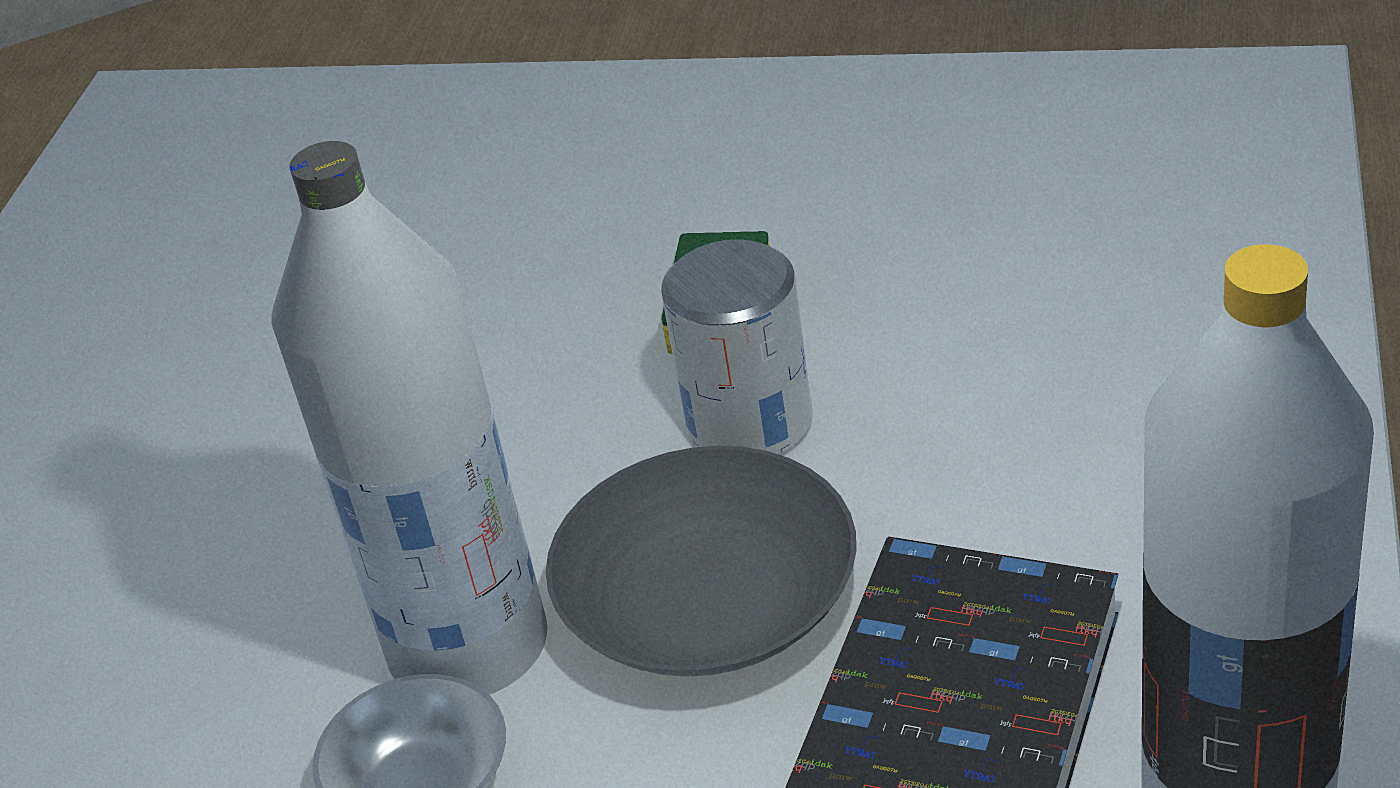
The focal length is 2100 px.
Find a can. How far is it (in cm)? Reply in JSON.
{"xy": [738, 346], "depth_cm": 113.8}
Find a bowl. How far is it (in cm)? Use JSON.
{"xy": [701, 560], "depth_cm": 113.9}
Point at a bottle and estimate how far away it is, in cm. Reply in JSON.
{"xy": [1252, 544], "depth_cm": 81.5}
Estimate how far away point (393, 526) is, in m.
1.008
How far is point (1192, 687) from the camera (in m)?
0.884
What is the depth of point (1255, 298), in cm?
77.3
